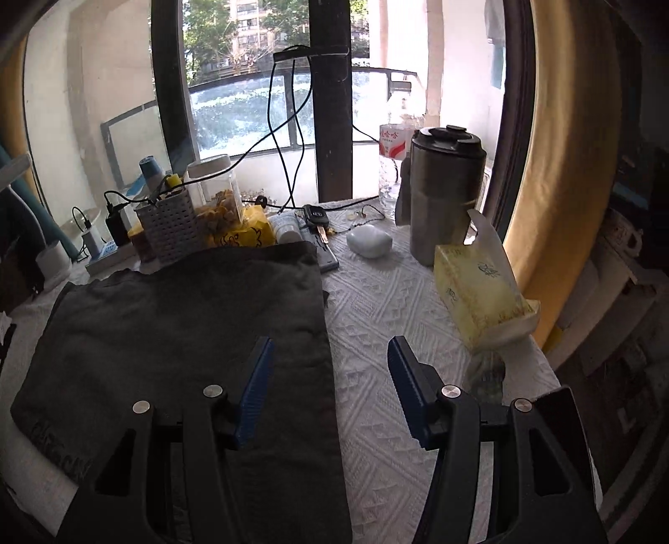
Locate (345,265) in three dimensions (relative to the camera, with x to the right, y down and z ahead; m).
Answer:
(0.017, -0.009, 0.335)

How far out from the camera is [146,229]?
0.320 metres

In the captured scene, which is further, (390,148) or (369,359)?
(390,148)

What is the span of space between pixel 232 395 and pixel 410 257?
1.006 feet

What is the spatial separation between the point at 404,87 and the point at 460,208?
0.199 metres

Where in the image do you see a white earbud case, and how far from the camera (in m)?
(370, 240), 0.335 m

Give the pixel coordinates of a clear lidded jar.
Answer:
[218, 196]

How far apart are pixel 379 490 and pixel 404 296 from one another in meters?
0.204

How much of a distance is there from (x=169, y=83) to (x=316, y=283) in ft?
1.611

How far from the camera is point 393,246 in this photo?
36.1cm

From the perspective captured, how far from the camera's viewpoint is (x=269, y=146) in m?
1.782

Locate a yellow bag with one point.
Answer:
[245, 234]

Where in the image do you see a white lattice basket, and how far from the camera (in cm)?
[169,228], 32.9 cm

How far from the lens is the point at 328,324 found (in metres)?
0.267

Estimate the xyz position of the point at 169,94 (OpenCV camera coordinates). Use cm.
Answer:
(-32.3, -35.5, 34.2)

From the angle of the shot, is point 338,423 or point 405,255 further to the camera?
point 405,255

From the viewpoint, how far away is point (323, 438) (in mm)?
166

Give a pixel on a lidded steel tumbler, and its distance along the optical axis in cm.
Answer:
[445,192], 24.7 cm

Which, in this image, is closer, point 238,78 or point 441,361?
point 441,361

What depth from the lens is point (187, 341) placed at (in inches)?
9.48

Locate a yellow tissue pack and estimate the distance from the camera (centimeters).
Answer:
(481, 293), 20.9 centimeters

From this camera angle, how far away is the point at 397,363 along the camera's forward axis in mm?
102

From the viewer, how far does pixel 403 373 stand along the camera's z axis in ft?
0.305
